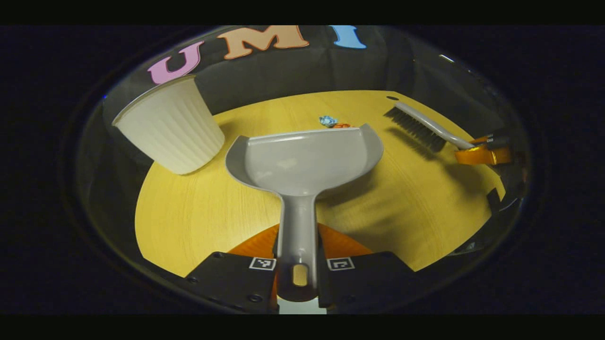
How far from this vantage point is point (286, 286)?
2.69 inches

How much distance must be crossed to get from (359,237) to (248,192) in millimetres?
174

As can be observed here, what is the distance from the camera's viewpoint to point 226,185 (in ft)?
0.775

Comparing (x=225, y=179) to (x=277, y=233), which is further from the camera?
(x=225, y=179)

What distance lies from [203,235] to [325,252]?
0.190m

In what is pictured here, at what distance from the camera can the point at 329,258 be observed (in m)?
0.080

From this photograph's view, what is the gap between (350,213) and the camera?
18.3 centimetres

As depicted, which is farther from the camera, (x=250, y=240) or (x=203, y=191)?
(x=203, y=191)

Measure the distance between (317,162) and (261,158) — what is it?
0.086 meters

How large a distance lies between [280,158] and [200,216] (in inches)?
6.73

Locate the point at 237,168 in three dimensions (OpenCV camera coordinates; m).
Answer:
(-0.089, -0.007, 0.193)

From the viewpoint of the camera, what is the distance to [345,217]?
0.180 m

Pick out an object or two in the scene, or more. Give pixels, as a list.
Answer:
- broom (420, 125)
- blue wad (327, 121)

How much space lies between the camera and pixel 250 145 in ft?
0.791

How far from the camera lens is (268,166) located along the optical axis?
21.7cm

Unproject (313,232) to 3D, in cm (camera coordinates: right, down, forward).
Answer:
(0.9, 5.0, 10.5)

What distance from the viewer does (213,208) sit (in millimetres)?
207

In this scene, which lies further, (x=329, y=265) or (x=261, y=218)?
(x=261, y=218)
